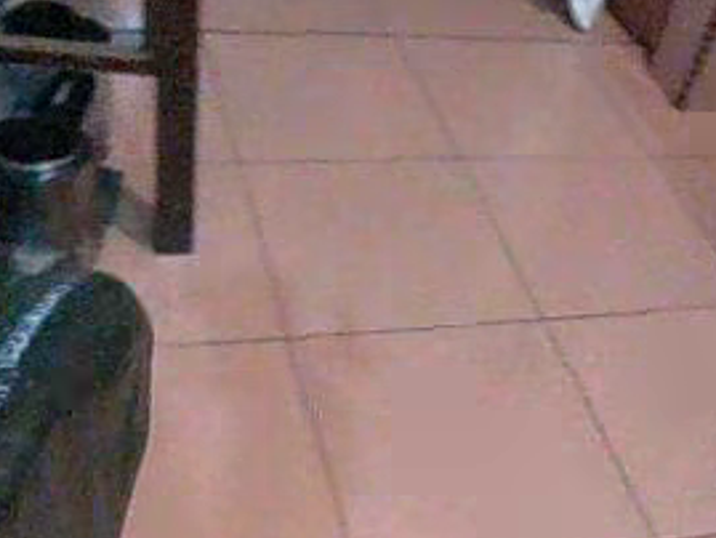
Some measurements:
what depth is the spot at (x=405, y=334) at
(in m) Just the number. 1.053
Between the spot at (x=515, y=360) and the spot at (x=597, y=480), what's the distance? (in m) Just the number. 0.146
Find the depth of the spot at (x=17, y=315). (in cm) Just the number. 8.3
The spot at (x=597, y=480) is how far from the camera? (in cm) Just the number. 96.9
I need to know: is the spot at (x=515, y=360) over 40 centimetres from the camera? Yes
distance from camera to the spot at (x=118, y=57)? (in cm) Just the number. 92.8
